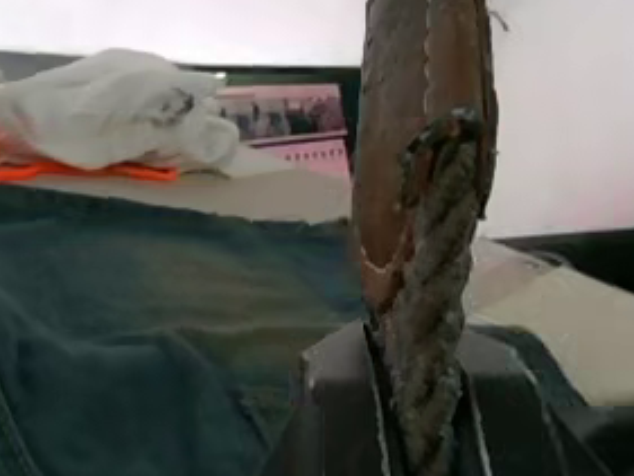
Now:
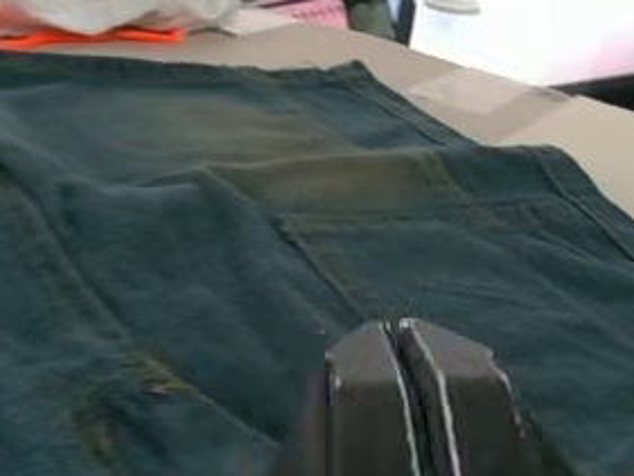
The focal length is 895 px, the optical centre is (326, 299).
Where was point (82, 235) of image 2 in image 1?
[35, 398]
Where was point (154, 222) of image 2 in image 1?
[110, 388]
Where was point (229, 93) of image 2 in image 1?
[213, 243]
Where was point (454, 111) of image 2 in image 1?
hidden
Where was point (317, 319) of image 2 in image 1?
out of view
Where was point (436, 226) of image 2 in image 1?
hidden
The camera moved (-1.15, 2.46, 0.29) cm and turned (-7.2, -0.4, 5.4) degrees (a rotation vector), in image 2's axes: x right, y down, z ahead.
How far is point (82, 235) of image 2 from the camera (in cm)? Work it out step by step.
Match in image 1: (35, 398)
Lens distortion: small
Corrected for the turn = (35, 398) rotated by (7.2, 0.4, -5.4) degrees = (49, 312)
Disparity in y = 312 - 235 = 77 px
Pixels from centre = 312 - 299 = 13 px
Depth = (focal length * move down - pixels from centre * move ahead) / disparity = (895 * 2.46 - 13 * 0.29) / 77 = (2201.7 - 3.77) / 77 = 2197.93 / 77 = 28.5 cm
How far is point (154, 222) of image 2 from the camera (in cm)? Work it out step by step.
Match in image 1: (110, 388)
Lens distortion: small
Corrected for the turn = (110, 388) rotated by (7.2, 0.4, -5.4) degrees = (122, 295)
Disparity in y = 295 - 222 = 73 px
Pixels from centre = 295 - 299 = -4 px
Depth = (focal length * move down - pixels from centre * move ahead) / disparity = (895 * 2.46 - (-4) * 0.29) / 73 = (2201.7 - (-1.16)) / 73 = 2202.86 / 73 = 30.2 cm
